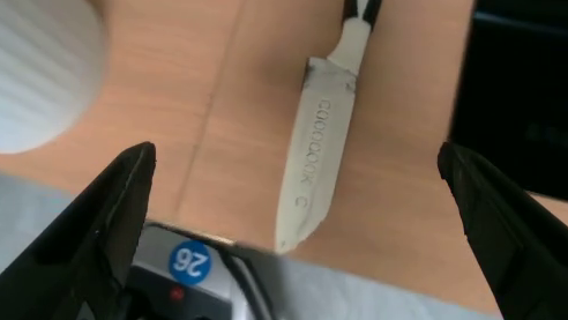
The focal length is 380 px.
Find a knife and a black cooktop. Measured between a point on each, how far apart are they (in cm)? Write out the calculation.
Knife: at (331, 74), depth ≈ 28.7 cm
Black cooktop: at (548, 111), depth ≈ 27.3 cm
Difference across the image ≈ 16.0 cm
Depth difference = 28.7 - 27.3 = 1.4 cm
Total distance = sqrt(difference across the image^2 + depth difference^2) = sqrt(16.0^2 + 1.4^2) = 16.1 cm
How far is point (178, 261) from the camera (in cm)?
102.2
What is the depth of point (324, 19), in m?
0.306
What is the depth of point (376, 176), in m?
0.276
